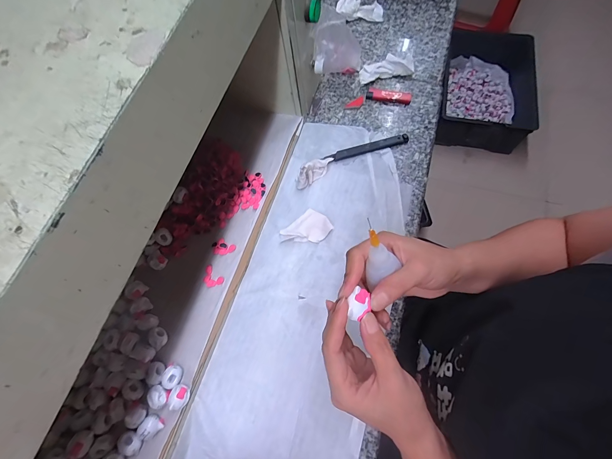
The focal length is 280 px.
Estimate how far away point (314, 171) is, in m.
0.426
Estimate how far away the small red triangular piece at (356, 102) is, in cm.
50.0
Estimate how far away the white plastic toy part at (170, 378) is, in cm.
34.3
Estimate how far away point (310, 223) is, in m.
0.405
